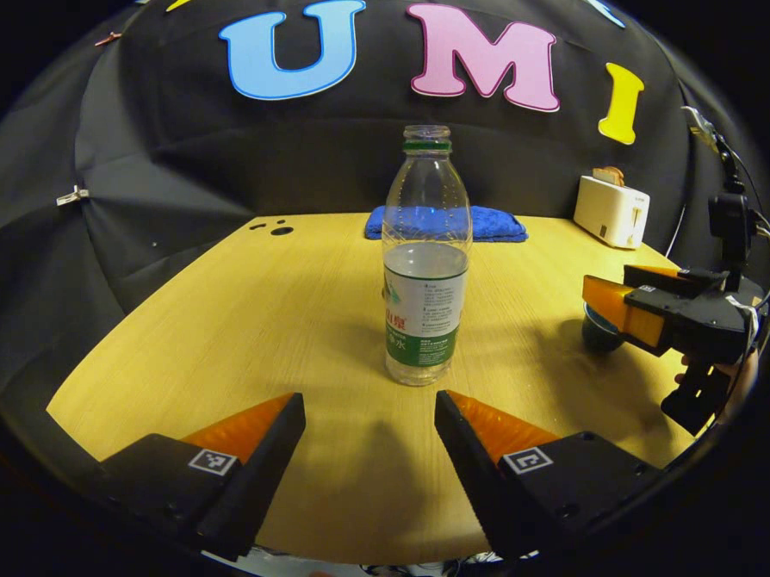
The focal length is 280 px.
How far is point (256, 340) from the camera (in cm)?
27.6
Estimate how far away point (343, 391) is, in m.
0.217
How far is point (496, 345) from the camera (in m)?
0.255
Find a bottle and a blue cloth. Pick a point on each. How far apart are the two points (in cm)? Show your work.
Bottle: at (428, 218), depth ≈ 14.9 cm
Blue cloth: at (497, 226), depth ≈ 49.5 cm
Offset in the image plane ≈ 22.9 cm
Depth offset = 49.5 - 14.9 = 34.6 cm
Distance = sqrt(offset in the image plane^2 + depth offset^2) = sqrt(22.9^2 + 34.6^2) = 41.5 cm
